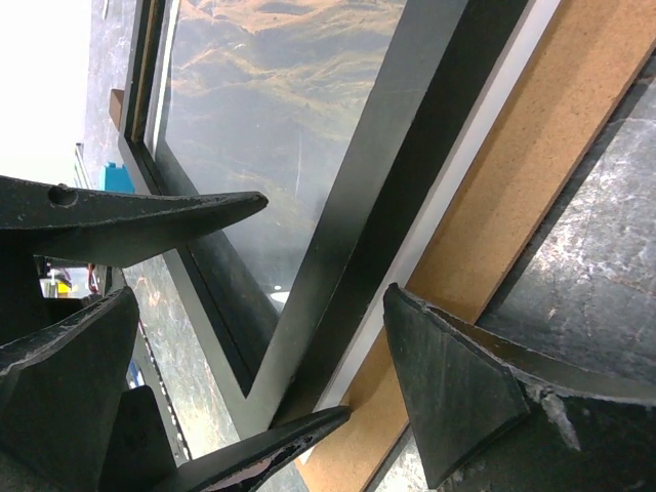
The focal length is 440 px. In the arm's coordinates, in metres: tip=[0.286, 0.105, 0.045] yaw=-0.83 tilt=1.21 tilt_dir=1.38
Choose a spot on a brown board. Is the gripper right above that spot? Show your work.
Brown board: pixel (602, 36)
Going straight down, the gripper lands at: (306, 293)
Offset right in the picture ≈ 0.081 m
Offset up in the picture ≈ 0.067 m
Picture right, in the arm's axes = (cos(yaw), sin(yaw)) = (cos(-0.83), sin(-0.83)) = (0.675, -0.738)
Picture up, in the arm's axes = (-sin(yaw), cos(yaw)) = (0.738, 0.675)
Move = offset right * picture right + offset up * picture up = 0.081 * (0.675, -0.738) + 0.067 * (0.738, 0.675) = (0.104, -0.015) m
Target = tip + move = (0.286, 0.105) + (0.104, -0.015) = (0.390, 0.090) m
Length of the move = sqrt(0.104^2 + (-0.015)^2) = 0.105 m
Lined up (within 0.02 m)? 0.105 >= 0.02, so no
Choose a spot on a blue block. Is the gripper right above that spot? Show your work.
Blue block: pixel (113, 178)
Going straight down, the gripper lands at: (306, 293)
Offset right in the picture ≈ -0.362 m
Offset up in the picture ≈ 0.077 m
Picture right, in the arm's axes = (cos(yaw), sin(yaw)) = (cos(-0.83), sin(-0.83)) = (0.675, -0.738)
Picture up, in the arm's axes = (-sin(yaw), cos(yaw)) = (0.738, 0.675)
Move = offset right * picture right + offset up * picture up = -0.362 * (0.675, -0.738) + 0.077 * (0.738, 0.675) = (-0.188, 0.319) m
Target = tip + move = (0.286, 0.105) + (-0.188, 0.319) = (0.098, 0.424) m
Length of the move = sqrt((-0.188)^2 + 0.319^2) = 0.370 m
Lined up (within 0.02 m)? 0.370 >= 0.02, so no
